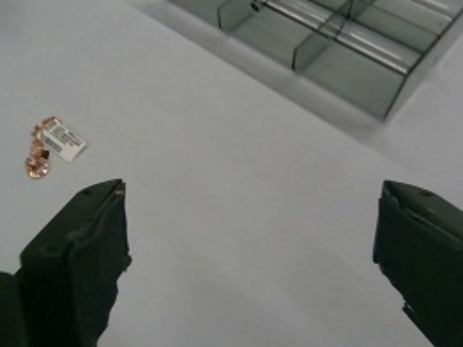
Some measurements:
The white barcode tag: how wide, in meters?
Just about 0.017 m.
